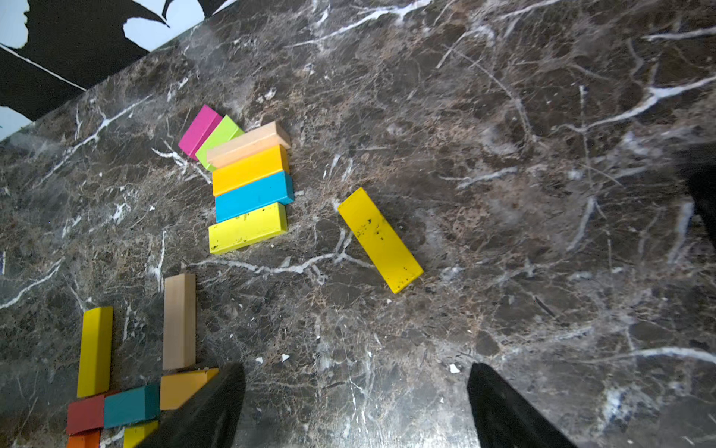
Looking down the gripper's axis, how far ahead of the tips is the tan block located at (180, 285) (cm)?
15.7

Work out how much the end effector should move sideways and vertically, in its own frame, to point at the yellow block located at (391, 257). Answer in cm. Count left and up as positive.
-3.0, -2.6

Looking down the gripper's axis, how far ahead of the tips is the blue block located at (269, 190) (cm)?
19.1

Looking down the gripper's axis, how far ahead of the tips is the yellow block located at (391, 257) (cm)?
11.9

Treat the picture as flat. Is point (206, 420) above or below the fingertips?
Below.

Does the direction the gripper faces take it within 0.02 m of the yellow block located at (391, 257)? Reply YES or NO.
NO.

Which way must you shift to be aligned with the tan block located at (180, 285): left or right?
left

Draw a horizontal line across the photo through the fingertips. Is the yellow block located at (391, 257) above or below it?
Above.

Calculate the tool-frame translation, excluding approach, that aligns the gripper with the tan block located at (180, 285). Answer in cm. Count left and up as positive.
19.2, -8.5

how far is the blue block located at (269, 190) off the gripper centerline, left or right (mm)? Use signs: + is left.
91

